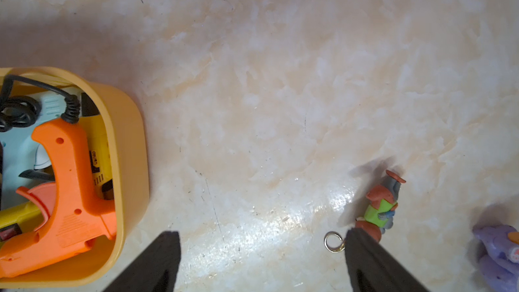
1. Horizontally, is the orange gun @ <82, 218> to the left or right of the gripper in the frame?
Left.
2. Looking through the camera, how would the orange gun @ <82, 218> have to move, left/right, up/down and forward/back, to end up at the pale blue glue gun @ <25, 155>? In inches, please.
Left by 3.0 in, up by 1.8 in, forward by 1.1 in.
